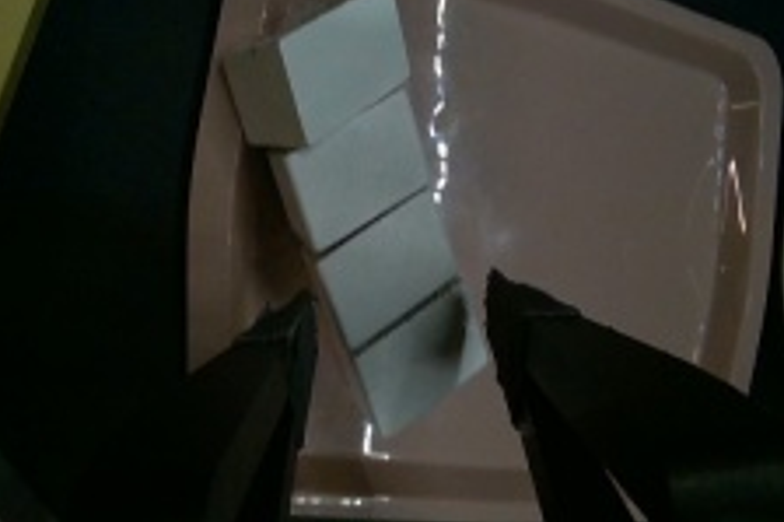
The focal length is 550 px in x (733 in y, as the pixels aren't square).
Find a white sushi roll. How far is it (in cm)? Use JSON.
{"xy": [365, 183], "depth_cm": 15.1}
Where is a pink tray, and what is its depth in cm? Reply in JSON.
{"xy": [645, 131], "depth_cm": 22.1}
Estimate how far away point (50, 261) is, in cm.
16.7
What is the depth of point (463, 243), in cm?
20.2
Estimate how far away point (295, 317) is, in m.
0.125
